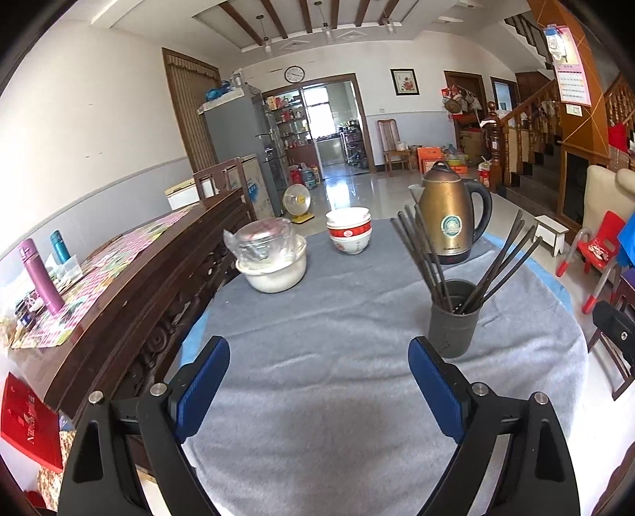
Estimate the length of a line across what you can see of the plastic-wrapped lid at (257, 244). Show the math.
Actual span ~ 15.1 cm
Edge pixels: (231, 251), (295, 235)
Span in the image = sqrt((295 - 231)**2 + (251 - 235)**2) = 66 px
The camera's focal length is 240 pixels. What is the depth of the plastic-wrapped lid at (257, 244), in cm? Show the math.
Depth = focal length * actual span / span in the image = 240 * 15.1 / 66 = 54.9 cm
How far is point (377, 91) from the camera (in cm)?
346.1
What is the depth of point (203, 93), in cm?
230.6
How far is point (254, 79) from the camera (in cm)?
337.7
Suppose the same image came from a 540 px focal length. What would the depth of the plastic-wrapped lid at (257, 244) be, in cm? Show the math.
Depth = focal length * actual span / span in the image = 540 * 15.1 / 66 = 123.5 cm
